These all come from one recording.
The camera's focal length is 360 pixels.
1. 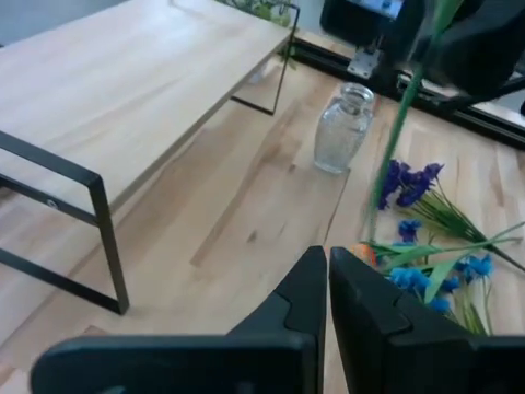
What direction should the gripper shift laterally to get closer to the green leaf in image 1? Right.
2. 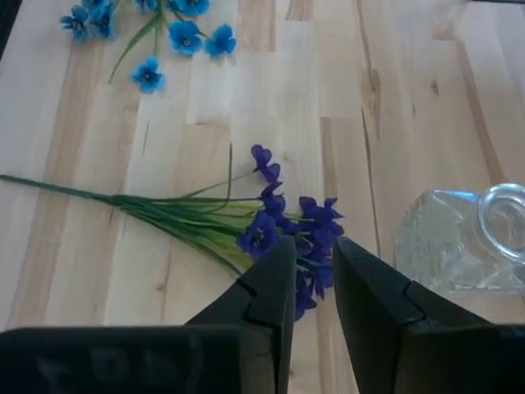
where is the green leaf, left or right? Left.
